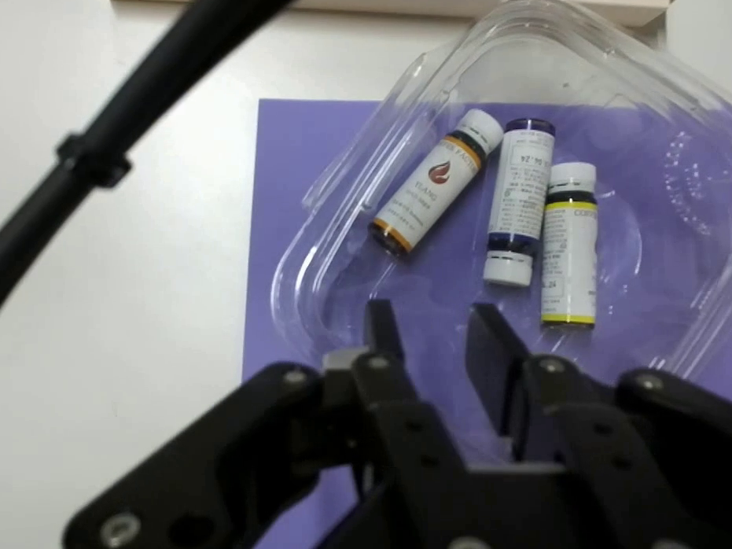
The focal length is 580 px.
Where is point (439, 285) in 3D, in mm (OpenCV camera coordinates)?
(37, 6, 293)

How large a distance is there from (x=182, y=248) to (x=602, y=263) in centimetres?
21.3

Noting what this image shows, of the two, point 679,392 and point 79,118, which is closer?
point 679,392

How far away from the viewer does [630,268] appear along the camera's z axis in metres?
0.299

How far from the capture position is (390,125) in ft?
0.980

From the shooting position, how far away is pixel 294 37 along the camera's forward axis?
0.985ft

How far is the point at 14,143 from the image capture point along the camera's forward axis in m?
0.292

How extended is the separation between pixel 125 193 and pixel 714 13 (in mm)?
319

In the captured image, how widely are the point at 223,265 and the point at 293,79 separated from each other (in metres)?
0.103

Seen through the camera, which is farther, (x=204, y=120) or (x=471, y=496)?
(x=204, y=120)

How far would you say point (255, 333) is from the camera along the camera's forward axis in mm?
288

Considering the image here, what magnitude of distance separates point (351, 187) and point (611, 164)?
13.3 cm

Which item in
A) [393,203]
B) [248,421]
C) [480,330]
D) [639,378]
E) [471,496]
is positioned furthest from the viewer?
[393,203]

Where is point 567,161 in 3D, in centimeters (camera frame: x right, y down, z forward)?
(10.2, -5.8, 30.1)

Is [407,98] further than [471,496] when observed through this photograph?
Yes

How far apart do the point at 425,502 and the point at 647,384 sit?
6.8 centimetres

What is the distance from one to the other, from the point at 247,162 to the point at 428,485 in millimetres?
241

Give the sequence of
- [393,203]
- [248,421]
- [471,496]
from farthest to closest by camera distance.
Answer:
[393,203] > [248,421] > [471,496]

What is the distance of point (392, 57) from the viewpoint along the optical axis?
302mm

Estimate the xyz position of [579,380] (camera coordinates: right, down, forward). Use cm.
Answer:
(4.5, 2.3, 12.6)

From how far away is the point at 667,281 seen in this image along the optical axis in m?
0.299

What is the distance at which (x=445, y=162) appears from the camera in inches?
11.12

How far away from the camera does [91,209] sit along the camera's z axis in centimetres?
29.1
